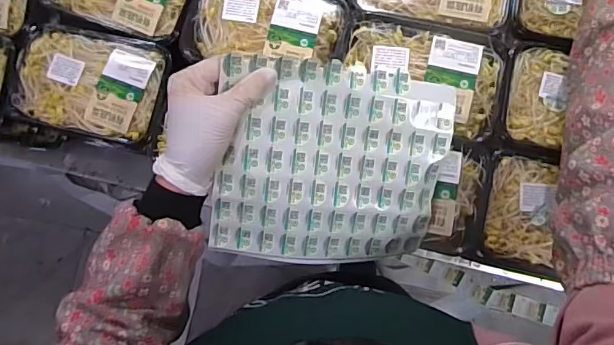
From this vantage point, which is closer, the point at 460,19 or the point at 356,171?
the point at 356,171

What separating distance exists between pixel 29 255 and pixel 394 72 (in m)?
1.614

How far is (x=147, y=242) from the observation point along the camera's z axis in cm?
39.4

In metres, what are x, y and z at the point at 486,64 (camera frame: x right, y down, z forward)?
(0.200, -0.121, 0.523)

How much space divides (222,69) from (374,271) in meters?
1.193

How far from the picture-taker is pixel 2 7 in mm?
584

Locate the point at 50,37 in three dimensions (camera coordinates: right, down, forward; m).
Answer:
(-0.307, -0.163, 0.577)

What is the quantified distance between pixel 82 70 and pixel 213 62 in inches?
9.98

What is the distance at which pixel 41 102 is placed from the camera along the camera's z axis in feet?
1.876

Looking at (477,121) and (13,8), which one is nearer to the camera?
(477,121)

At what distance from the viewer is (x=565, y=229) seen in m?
0.361

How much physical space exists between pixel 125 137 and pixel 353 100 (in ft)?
0.932

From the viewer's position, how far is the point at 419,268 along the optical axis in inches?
58.30

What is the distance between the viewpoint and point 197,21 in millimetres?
566

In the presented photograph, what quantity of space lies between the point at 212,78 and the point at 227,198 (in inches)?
4.27

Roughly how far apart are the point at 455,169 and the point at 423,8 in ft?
0.622

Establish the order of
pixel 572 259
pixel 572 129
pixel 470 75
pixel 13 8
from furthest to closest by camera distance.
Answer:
pixel 13 8
pixel 470 75
pixel 572 129
pixel 572 259

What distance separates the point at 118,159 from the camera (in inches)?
29.68

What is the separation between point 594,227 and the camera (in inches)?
13.03

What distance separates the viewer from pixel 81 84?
56.2 cm

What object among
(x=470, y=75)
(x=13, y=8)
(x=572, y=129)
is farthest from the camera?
(x=13, y=8)

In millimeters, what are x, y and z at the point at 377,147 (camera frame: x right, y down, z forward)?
(64, -23, 431)

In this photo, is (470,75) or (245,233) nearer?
(245,233)
